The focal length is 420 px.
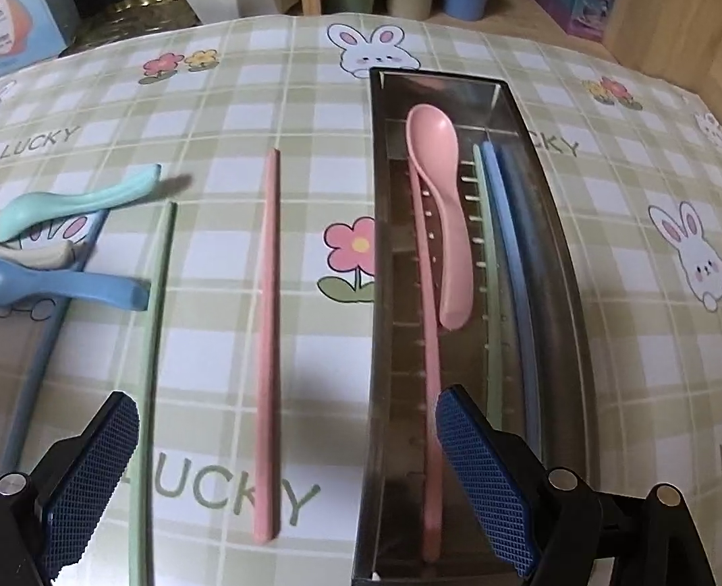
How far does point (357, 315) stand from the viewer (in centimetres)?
20.8

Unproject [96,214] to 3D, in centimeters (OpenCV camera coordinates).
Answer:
(-16.8, -5.2, 22.6)

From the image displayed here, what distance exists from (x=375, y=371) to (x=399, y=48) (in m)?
0.318

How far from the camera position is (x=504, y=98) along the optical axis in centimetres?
24.5

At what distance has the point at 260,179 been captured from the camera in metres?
0.248

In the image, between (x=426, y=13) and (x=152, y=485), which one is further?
(x=426, y=13)

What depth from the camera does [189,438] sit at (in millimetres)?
172

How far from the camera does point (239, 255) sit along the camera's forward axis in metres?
0.221

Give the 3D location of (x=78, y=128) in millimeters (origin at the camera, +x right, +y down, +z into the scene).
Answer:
(-236, -144, 277)

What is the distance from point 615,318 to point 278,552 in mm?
217

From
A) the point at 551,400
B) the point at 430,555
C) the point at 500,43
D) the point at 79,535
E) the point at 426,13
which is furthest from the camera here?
the point at 426,13

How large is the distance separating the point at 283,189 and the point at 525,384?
6.90 inches

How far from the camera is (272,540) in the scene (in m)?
0.154

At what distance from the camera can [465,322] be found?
0.684 feet

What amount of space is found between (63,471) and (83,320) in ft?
0.534

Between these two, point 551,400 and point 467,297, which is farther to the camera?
point 467,297

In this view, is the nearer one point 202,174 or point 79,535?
point 79,535

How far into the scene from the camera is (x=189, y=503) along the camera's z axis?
0.517ft

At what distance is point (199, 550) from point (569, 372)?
17.9 centimetres

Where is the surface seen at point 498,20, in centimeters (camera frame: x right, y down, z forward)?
(19.9, -35.1, 44.5)

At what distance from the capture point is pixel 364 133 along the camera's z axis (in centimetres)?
27.4

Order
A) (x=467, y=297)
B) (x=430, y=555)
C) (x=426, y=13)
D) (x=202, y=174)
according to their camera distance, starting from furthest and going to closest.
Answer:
(x=426, y=13), (x=202, y=174), (x=467, y=297), (x=430, y=555)

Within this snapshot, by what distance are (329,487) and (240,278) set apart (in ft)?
0.379
